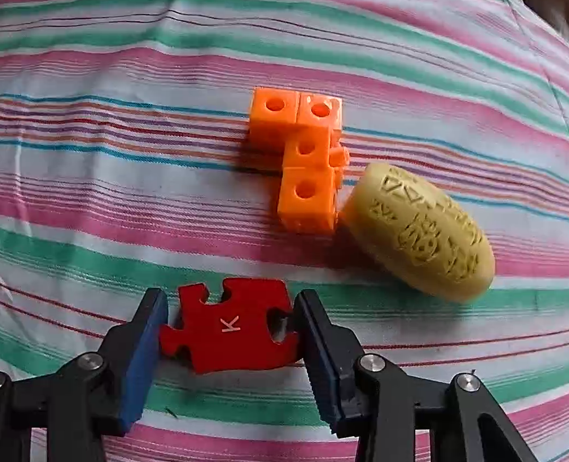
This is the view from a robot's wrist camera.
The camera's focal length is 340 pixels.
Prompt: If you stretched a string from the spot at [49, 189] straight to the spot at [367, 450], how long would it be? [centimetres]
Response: About 15.7 centimetres.

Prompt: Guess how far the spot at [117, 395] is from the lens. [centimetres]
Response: About 6.6 centimetres.

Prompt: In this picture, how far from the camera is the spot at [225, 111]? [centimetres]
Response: About 15.5 centimetres.

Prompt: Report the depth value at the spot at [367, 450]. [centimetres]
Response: About 5.7 centimetres.

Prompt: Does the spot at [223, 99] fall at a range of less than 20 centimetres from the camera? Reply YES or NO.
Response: YES.

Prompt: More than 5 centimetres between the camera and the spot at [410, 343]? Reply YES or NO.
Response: YES.

